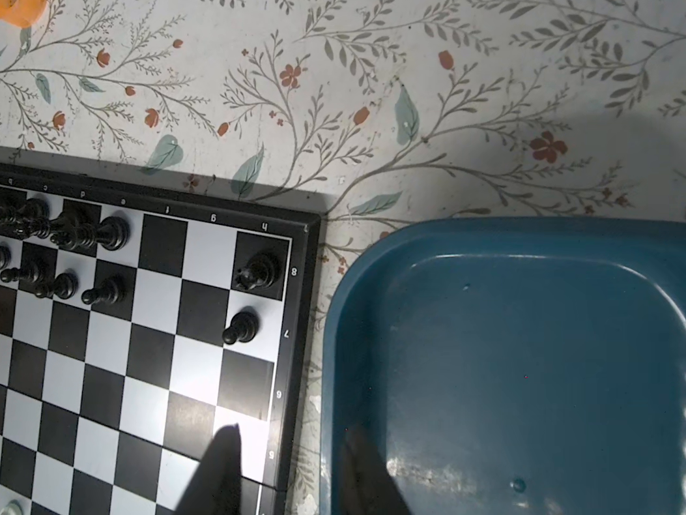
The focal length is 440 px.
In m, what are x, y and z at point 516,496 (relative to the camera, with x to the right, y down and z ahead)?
(0.082, 0.106, 0.238)

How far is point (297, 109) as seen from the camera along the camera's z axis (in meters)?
0.242

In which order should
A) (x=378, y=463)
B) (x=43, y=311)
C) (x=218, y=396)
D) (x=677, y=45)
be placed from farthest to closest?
1. (x=43, y=311)
2. (x=218, y=396)
3. (x=677, y=45)
4. (x=378, y=463)

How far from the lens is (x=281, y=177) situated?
24.9cm

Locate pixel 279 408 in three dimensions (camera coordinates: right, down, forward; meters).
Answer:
(-0.036, 0.075, 0.246)

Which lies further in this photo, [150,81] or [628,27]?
[150,81]

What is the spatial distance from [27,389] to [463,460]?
0.275m

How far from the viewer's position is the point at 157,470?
0.267 meters

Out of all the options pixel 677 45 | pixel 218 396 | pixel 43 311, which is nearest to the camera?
pixel 677 45

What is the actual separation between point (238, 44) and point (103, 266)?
6.05 inches

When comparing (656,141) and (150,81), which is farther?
(150,81)

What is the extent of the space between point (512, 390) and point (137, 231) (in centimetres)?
22.0

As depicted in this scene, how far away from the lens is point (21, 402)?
286mm

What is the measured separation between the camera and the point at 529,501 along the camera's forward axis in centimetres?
23.7

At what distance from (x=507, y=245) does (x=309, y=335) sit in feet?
0.374

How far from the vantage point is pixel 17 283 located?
278 millimetres

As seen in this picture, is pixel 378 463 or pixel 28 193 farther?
pixel 28 193

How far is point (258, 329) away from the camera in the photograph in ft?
0.800

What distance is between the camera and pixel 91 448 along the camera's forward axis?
276 mm

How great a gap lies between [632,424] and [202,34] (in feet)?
0.960

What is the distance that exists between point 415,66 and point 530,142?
6.7cm

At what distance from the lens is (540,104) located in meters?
0.218

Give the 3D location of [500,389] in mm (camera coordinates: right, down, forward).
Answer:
(74, 58, 234)
